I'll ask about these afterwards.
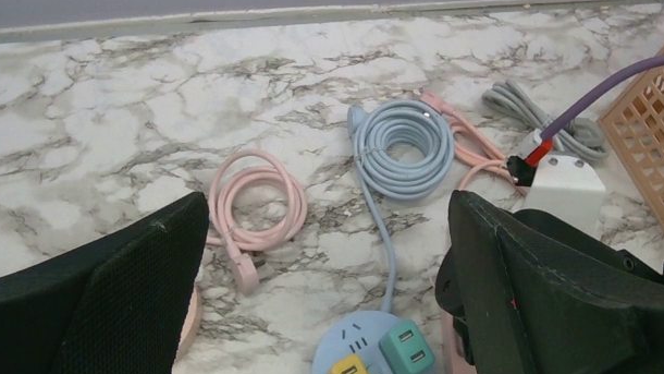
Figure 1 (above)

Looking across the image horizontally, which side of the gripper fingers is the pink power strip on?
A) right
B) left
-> A) right
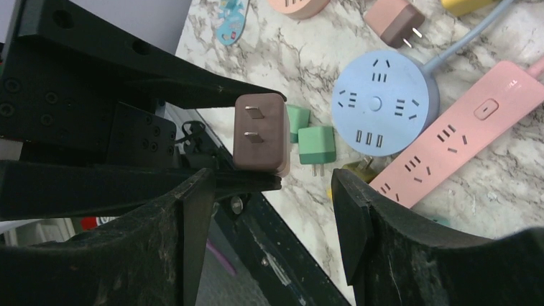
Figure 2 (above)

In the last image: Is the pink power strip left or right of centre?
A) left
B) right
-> B) right
